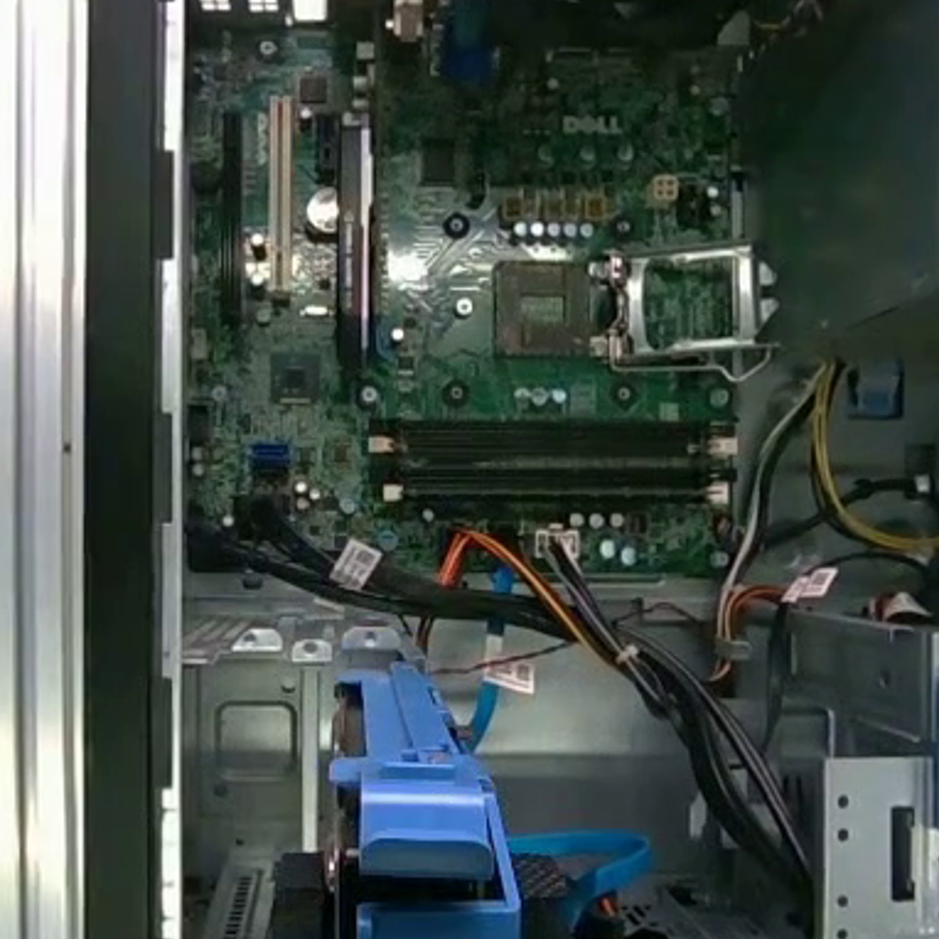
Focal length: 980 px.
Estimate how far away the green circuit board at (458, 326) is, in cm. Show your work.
True size: about 19.7 cm
Opposite edges: (452, 525), (467, 86)
Apparent size = sqrt((467 - 452)^2 + (525 - 86)^2) = 439 px
Distance from the camera = focal length * true size / apparent size = 980 * 19.7 / 439 = 44.0 cm
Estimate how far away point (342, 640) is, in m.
0.297
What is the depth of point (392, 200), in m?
0.433
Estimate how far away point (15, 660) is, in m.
0.447
